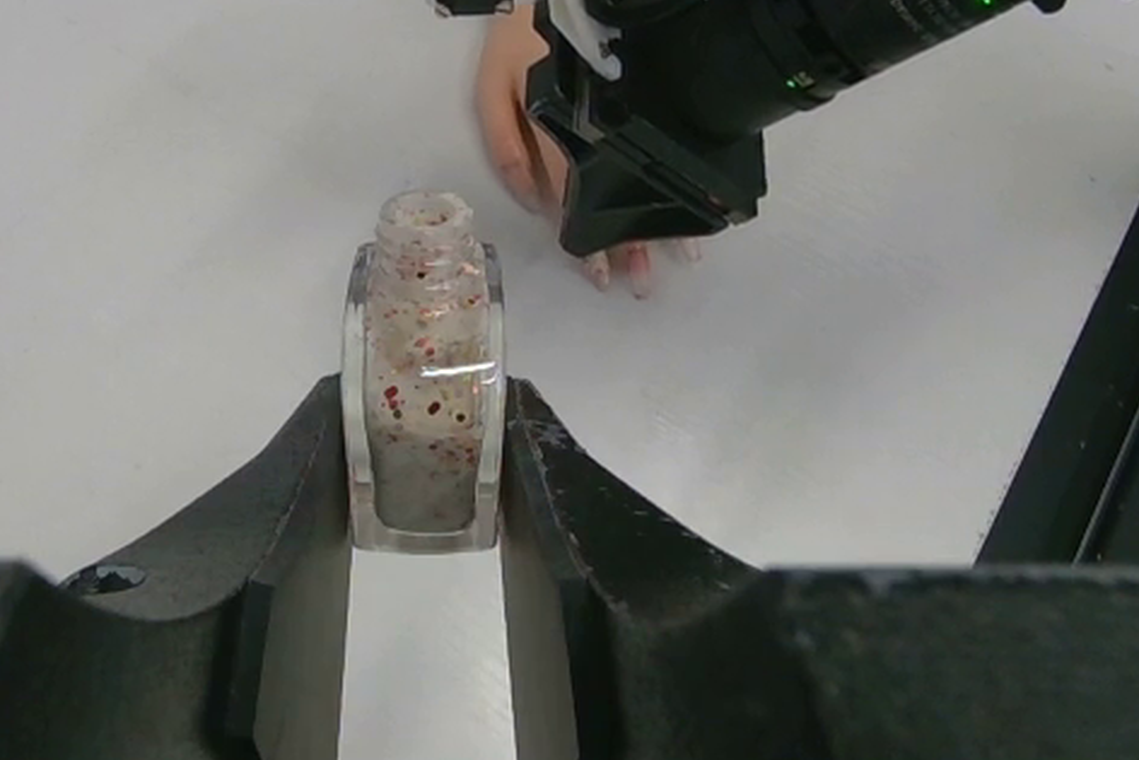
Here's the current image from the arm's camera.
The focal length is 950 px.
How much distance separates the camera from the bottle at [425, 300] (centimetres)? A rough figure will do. Somewhere near 12 cm.
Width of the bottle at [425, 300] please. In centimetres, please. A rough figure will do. Just about 2 cm.
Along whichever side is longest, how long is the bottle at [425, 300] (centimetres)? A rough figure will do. Roughly 5 cm.
